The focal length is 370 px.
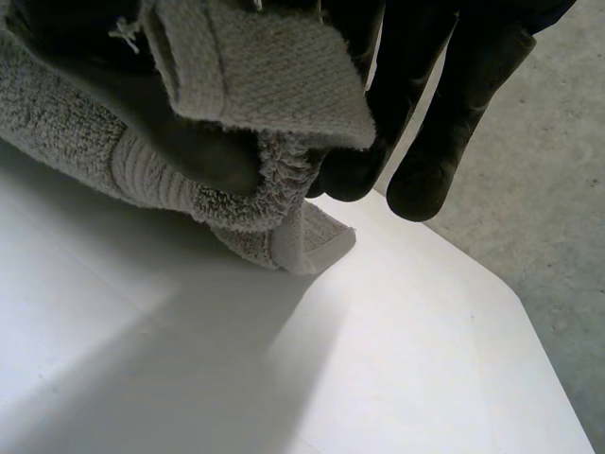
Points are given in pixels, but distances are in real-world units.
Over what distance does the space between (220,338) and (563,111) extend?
0.62 m

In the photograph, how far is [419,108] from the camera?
2.012 ft

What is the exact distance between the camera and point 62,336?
147 millimetres

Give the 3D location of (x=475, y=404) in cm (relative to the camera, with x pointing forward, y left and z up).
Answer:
(28.0, -13.3, -13.7)

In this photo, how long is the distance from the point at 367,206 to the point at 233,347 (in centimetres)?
40.2

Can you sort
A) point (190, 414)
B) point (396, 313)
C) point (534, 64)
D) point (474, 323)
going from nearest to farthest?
point (190, 414) < point (396, 313) < point (474, 323) < point (534, 64)

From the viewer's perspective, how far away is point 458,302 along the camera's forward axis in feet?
1.44

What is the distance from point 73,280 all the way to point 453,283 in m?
0.44

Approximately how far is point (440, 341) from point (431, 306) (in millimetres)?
58

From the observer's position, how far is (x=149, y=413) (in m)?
0.14

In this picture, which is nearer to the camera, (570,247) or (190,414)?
(190,414)

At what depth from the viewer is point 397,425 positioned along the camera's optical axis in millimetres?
214

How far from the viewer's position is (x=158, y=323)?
0.18 metres

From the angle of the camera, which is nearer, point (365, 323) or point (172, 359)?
point (172, 359)

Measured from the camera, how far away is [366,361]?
24.4 cm

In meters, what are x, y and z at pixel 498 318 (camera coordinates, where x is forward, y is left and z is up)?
(0.475, -0.256, -0.121)

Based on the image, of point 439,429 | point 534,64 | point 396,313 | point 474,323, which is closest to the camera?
point 439,429

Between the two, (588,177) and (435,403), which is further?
(588,177)

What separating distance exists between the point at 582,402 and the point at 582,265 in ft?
0.88

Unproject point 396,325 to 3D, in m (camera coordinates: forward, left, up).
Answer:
(0.307, -0.080, -0.084)

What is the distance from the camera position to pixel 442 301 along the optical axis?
0.41 metres

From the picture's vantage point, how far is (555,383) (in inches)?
16.30

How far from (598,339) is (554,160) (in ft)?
1.06
